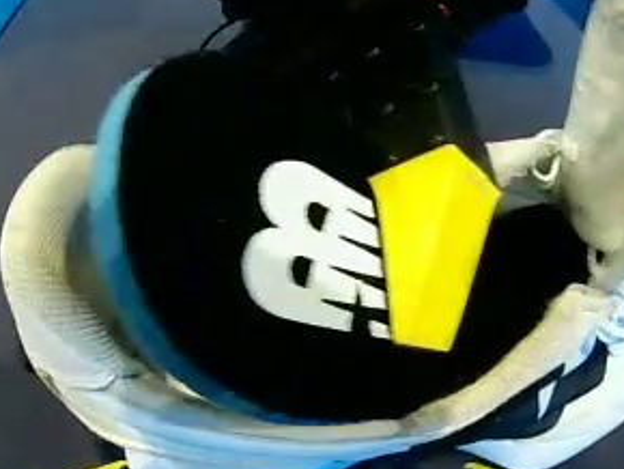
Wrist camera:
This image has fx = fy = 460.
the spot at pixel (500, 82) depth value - 0.305 meters
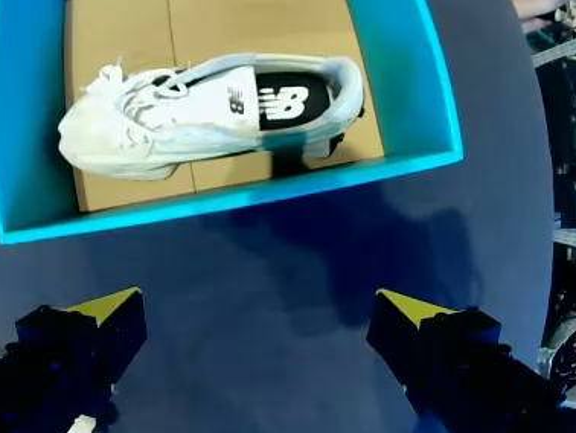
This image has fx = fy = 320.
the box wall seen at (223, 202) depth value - 0.198 meters
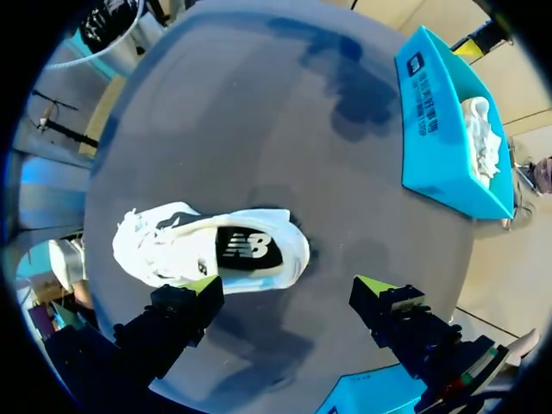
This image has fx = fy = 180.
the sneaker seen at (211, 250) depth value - 0.153 meters
